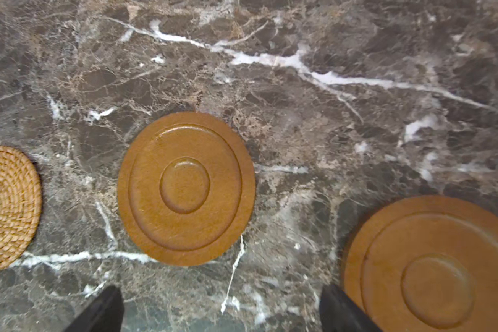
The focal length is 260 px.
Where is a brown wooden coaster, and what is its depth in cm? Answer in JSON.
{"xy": [187, 170], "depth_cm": 20.1}
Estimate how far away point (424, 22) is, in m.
0.192
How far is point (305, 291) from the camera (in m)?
0.178
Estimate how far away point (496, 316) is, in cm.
15.0
